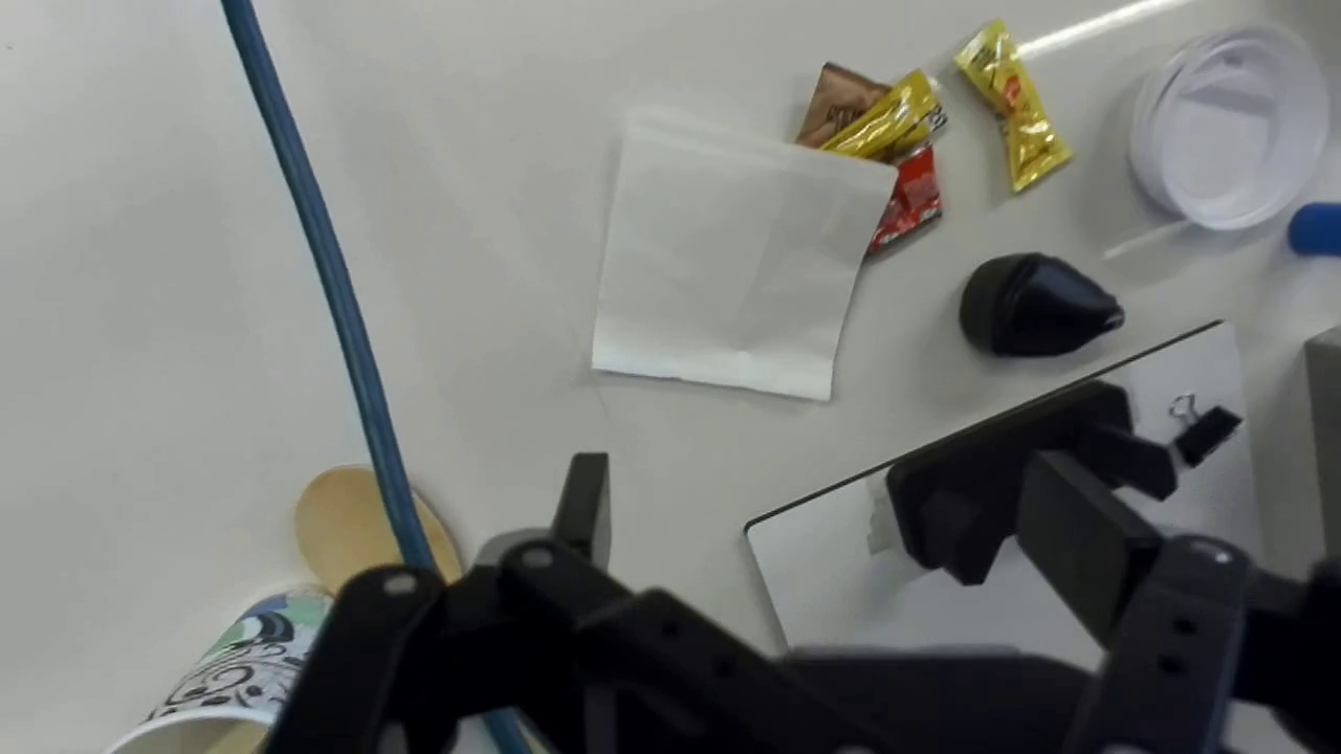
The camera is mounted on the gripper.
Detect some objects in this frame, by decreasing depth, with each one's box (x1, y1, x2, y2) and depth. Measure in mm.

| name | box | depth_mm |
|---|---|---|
| black binder clip | [1169, 393, 1243, 468] | 427 |
| white board | [746, 325, 1261, 667] | 414 |
| white plastic lid | [1131, 28, 1331, 229] | 379 |
| red candy wrapper | [866, 145, 943, 258] | 368 |
| yellow candy wrapper | [955, 19, 1073, 192] | 360 |
| yellow candy wrapper | [820, 69, 947, 159] | 357 |
| brown candy wrapper | [795, 63, 889, 149] | 352 |
| patterned paper cup | [108, 586, 332, 754] | 258 |

